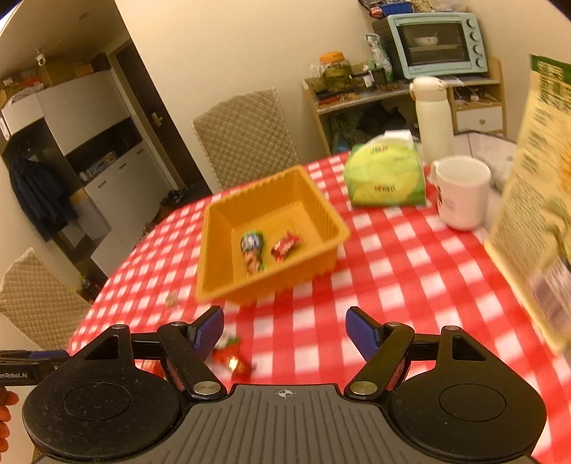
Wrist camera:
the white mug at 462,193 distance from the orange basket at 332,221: 0.185 metres.
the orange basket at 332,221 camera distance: 0.360 metres.
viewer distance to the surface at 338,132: 1.217 metres.
